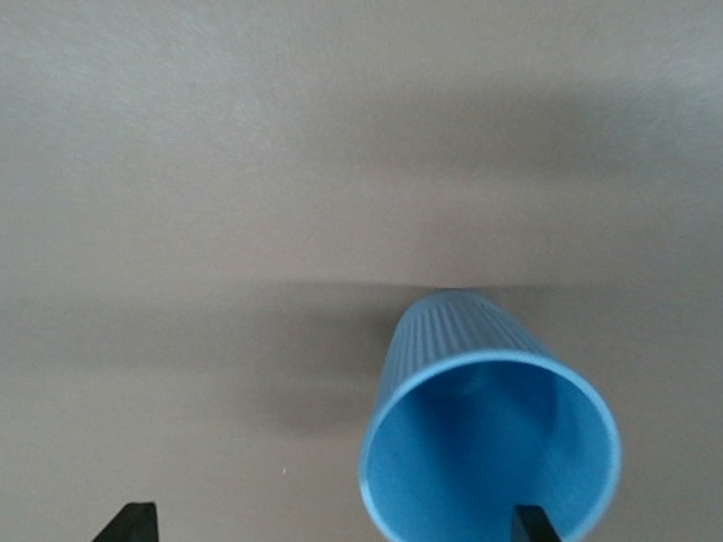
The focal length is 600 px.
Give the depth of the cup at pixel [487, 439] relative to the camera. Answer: 251 mm
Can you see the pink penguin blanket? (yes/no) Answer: no
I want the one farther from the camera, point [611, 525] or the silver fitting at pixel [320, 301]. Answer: There isn't a silver fitting in this view.
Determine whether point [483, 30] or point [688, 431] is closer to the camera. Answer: point [483, 30]
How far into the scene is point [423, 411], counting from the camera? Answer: 272 mm
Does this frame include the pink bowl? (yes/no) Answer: no
